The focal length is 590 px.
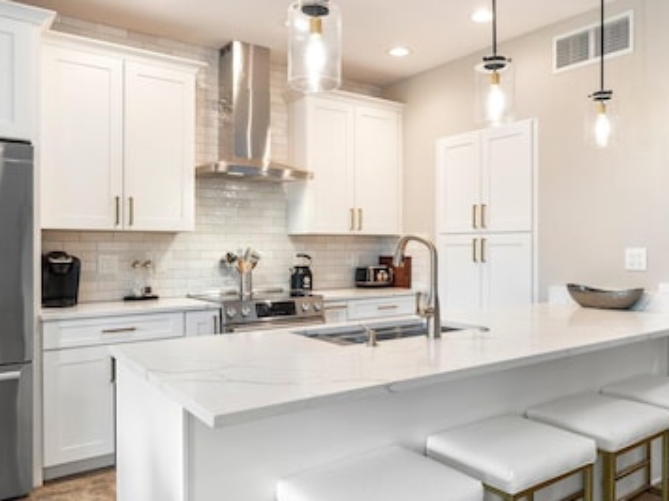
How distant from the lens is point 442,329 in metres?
2.63

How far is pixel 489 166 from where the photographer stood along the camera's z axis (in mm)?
4173

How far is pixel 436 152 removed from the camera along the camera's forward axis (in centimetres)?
463

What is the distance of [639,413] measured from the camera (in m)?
2.20

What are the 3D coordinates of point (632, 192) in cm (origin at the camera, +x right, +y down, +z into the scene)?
(171, -33, 327)

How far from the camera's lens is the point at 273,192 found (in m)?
4.69

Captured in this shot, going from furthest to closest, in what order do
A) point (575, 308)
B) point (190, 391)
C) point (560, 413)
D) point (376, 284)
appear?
point (376, 284) → point (575, 308) → point (560, 413) → point (190, 391)

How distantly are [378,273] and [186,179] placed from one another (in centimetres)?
189

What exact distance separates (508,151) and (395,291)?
1415 mm

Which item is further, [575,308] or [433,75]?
[433,75]

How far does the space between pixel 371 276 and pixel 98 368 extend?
2404 millimetres

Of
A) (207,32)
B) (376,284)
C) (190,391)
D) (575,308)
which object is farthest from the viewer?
(376,284)

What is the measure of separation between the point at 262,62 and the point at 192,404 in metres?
3.41

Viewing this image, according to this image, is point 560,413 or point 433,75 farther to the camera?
point 433,75

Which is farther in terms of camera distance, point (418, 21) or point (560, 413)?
point (418, 21)

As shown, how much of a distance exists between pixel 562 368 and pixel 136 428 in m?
1.70

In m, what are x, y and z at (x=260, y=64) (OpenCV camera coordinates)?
(-0.53, -1.35, 4.33)

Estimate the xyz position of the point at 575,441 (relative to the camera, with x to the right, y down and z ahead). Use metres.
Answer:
(0.80, 0.63, 1.90)

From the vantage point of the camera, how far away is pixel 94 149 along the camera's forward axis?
11.9 ft

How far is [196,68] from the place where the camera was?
3962 millimetres

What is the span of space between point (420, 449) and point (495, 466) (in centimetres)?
32

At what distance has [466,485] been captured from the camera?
1611 millimetres

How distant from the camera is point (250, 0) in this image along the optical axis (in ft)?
11.5
